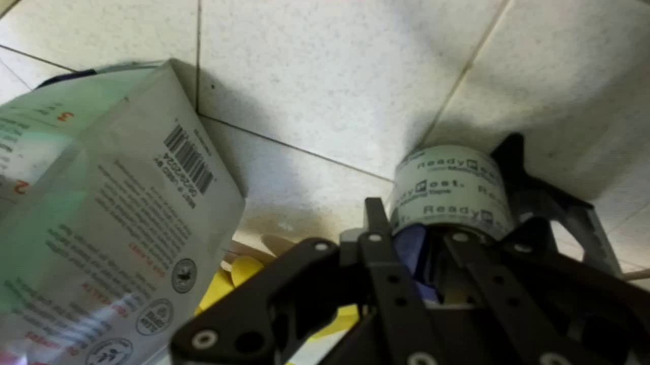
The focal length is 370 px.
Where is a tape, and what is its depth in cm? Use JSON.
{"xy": [449, 184], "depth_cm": 14.8}
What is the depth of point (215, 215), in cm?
18.4
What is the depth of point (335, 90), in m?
0.164
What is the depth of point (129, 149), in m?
0.142
